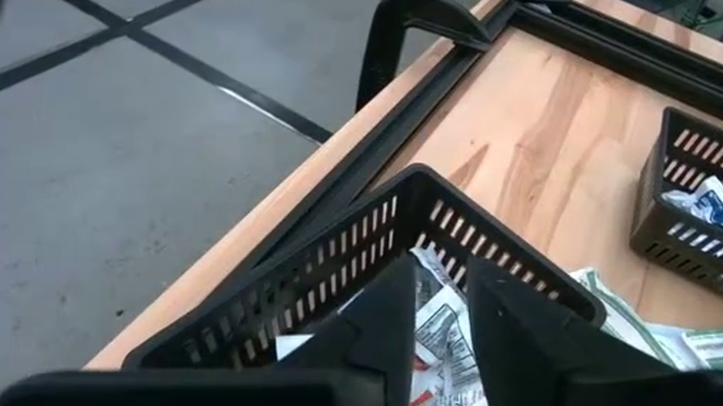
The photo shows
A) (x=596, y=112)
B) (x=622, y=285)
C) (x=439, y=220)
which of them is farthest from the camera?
(x=596, y=112)

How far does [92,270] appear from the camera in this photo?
1.115 m

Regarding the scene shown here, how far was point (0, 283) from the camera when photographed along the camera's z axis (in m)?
1.071

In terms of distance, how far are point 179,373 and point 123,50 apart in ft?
6.136

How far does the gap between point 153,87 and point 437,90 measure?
143.2 centimetres

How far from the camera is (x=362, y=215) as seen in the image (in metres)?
0.215

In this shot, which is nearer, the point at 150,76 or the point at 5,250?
the point at 5,250

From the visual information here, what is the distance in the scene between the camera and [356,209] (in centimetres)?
21.1

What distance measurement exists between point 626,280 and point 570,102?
7.04 inches

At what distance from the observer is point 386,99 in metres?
0.335

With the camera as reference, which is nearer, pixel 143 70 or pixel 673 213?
pixel 673 213

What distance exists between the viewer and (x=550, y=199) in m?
0.305

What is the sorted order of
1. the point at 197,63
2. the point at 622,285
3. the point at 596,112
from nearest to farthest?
1. the point at 622,285
2. the point at 596,112
3. the point at 197,63

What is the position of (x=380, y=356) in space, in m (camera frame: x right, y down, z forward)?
(0.003, 0.020, 0.061)

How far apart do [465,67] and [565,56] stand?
13.4 centimetres

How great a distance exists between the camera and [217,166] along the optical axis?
4.482ft

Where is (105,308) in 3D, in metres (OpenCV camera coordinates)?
(-0.558, 0.230, 1.061)

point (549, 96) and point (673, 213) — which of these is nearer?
point (673, 213)

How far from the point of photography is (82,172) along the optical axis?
1295 millimetres

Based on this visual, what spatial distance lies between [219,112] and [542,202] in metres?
1.369

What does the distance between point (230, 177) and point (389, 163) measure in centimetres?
110.7

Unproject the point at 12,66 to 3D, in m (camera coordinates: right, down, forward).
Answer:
(-1.077, -0.424, 1.520)

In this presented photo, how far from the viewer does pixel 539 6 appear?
17.91 inches
